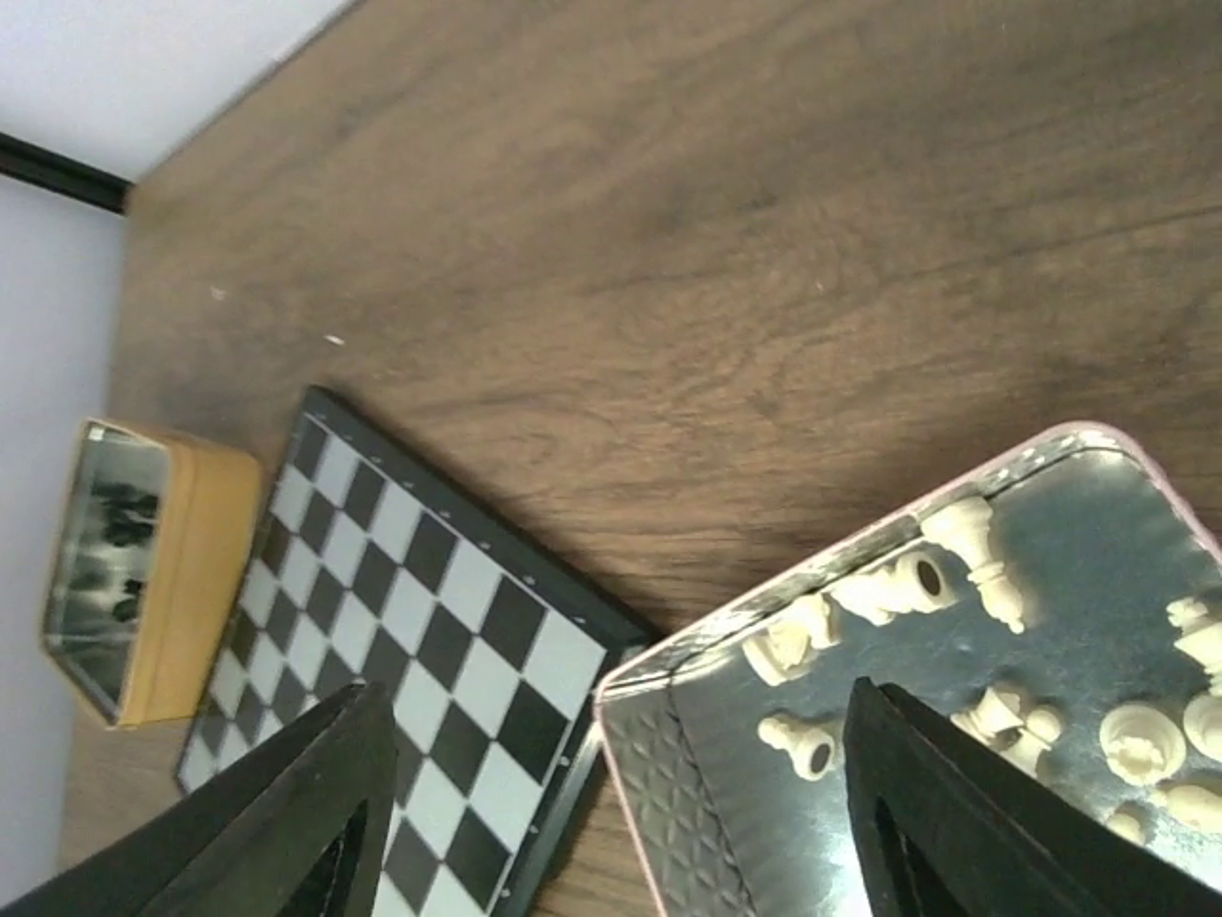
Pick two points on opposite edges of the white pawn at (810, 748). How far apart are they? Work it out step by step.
Actual size ≈ 2.3 cm
Opposite edges: (777, 715), (831, 769)
Size in pixels = √((831 − 777)² + (769 − 715)²) = 76 px
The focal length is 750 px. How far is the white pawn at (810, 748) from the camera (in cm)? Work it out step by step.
Distance = focal length × actual size ÷ size in pixels = 750 × 2.3 ÷ 76 = 22.7 cm
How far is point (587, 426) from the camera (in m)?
0.33
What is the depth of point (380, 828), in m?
0.09
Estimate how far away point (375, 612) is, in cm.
37.4
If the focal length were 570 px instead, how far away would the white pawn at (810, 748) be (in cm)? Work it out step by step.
Distance = focal length × actual size ÷ size in pixels = 570 × 2.3 ÷ 76 = 17.2 cm
